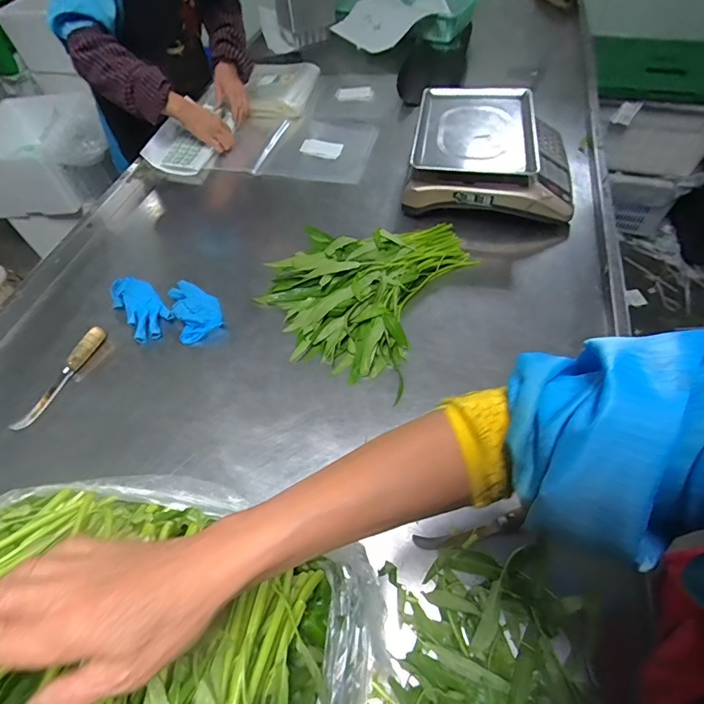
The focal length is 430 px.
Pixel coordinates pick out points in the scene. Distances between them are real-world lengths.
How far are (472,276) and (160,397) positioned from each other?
0.608 m

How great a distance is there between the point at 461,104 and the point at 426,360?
24.17 inches

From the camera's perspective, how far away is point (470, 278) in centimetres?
83.1

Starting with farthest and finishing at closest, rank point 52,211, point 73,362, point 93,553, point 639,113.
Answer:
1. point 52,211
2. point 639,113
3. point 73,362
4. point 93,553

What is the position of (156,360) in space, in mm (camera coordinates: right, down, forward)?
(-344, 15, 760)

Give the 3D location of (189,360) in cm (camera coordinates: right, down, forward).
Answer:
(-28.5, 1.4, 75.7)

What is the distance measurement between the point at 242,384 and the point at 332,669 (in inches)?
17.32

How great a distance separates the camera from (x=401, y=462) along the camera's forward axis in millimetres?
278

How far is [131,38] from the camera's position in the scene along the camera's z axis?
1.027 meters

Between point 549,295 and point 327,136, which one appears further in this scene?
point 327,136

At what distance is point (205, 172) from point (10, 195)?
49.14 inches

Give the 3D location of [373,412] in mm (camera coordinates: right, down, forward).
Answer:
(34, 95, 676)

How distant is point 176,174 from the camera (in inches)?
41.93

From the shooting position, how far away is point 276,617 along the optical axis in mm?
332

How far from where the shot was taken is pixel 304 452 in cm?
64.4

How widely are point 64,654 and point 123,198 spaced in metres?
1.011

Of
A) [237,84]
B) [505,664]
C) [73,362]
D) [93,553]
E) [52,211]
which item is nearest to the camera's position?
[93,553]

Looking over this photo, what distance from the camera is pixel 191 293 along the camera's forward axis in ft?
2.648

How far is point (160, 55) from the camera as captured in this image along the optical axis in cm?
107.9

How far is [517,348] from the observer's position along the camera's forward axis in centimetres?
72.8

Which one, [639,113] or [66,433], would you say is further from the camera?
[639,113]

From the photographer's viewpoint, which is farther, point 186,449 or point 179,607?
point 186,449

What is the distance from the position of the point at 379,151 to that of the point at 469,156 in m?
0.263
